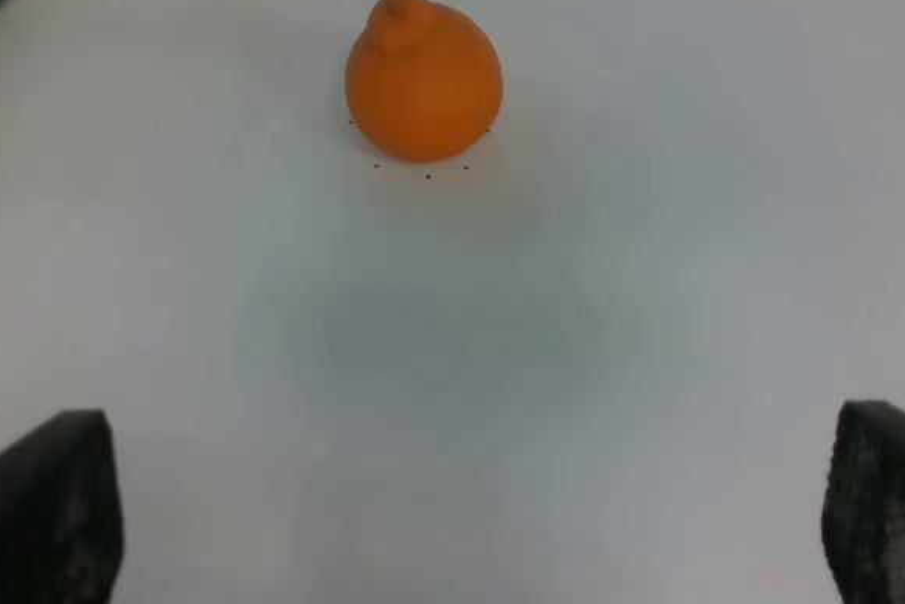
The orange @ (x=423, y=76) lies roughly 0.295 meters from the fingertips.
